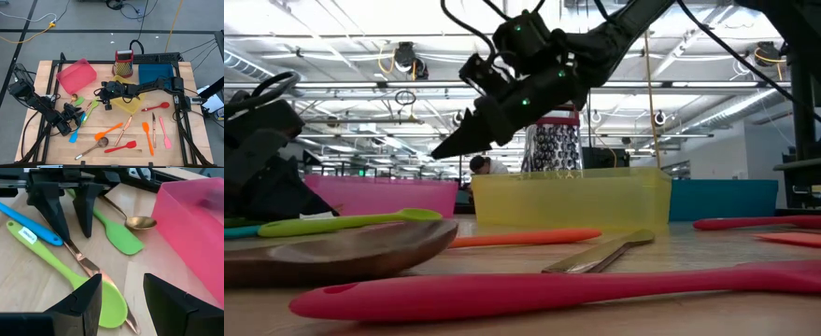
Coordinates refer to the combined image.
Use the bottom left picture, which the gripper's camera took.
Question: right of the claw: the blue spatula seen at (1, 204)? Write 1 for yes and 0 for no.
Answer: 0

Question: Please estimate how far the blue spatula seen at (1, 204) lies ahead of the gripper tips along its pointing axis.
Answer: 161 millimeters

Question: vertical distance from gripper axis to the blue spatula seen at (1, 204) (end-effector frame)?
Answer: 38 millimeters up

